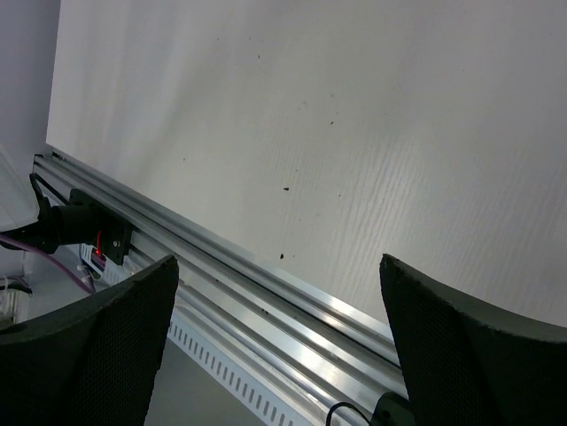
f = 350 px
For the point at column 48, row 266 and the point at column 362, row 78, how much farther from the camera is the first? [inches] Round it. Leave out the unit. 17
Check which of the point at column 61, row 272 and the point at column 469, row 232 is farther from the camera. point at column 61, row 272
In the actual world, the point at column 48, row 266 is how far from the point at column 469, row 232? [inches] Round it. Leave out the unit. 31
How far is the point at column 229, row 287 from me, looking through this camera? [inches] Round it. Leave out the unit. 16
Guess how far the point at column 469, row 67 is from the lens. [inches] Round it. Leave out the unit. 10
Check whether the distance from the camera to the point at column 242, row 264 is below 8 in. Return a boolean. False
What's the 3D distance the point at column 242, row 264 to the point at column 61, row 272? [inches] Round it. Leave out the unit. 19
